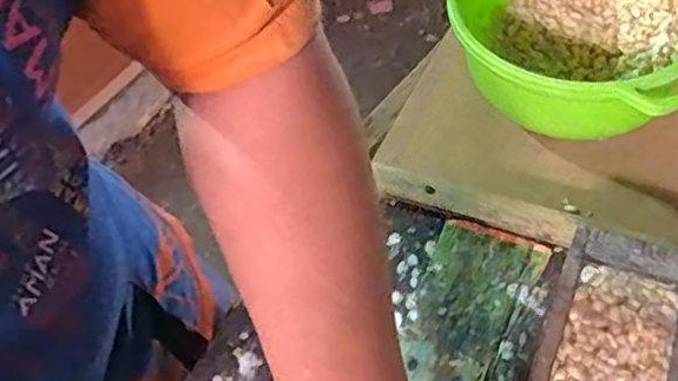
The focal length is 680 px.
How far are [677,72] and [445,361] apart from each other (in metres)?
0.256

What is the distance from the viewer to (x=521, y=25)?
0.594m

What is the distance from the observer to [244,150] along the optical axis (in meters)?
0.332

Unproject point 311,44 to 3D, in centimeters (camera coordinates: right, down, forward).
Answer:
(-1.1, -7.2, 34.4)

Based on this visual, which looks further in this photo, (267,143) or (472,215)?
(472,215)

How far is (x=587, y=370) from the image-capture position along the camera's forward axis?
14.34 inches

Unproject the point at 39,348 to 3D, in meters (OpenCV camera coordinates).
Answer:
(-0.116, 0.063, 0.314)

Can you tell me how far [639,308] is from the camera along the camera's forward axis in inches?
14.97

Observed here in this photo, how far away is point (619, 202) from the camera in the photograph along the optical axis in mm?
490

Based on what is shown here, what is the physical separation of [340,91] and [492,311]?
184mm

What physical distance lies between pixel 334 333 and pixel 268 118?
0.103 metres

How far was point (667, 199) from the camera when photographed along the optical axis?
486mm

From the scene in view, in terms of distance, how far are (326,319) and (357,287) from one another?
2.1 centimetres

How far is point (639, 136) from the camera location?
20.40 inches

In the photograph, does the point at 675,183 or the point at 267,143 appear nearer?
the point at 267,143

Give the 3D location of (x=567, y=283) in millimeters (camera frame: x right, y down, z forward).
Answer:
(140, 58, 401)

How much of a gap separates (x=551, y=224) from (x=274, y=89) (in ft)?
0.738

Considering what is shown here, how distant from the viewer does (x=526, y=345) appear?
418 millimetres

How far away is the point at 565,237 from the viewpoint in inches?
17.66

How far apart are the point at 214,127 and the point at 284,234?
0.062 metres
